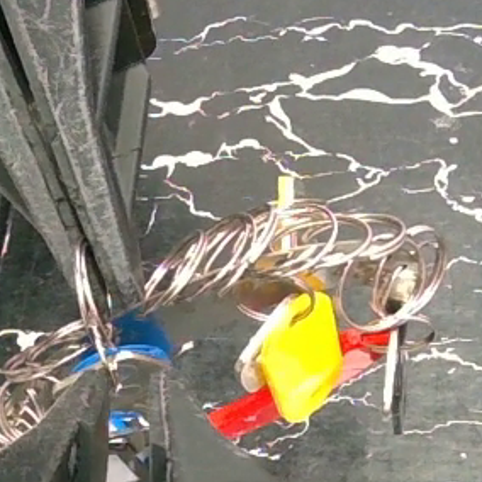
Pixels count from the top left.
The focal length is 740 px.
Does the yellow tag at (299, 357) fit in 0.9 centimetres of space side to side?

no

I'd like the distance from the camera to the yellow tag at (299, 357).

17.0 centimetres

